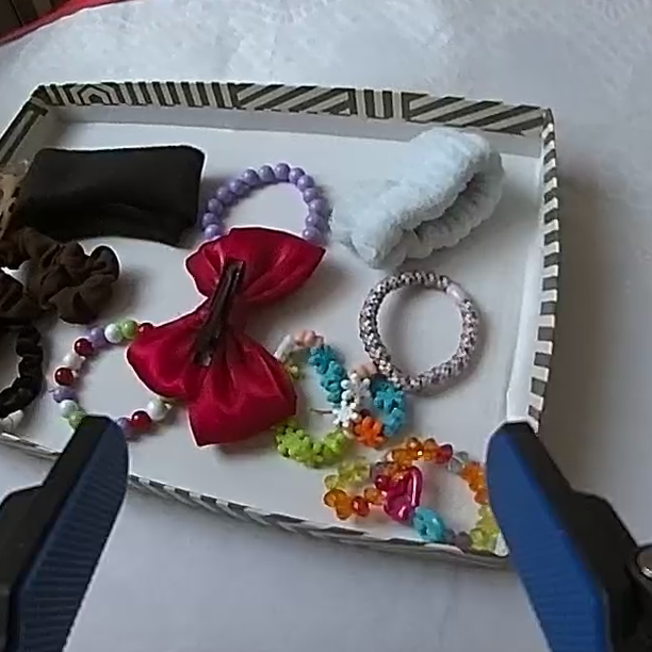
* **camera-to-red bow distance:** 287 millimetres.
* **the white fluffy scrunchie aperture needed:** 46 millimetres.
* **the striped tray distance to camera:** 382 millimetres.
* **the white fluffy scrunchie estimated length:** 84 millimetres.
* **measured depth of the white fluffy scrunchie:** 300 millimetres.
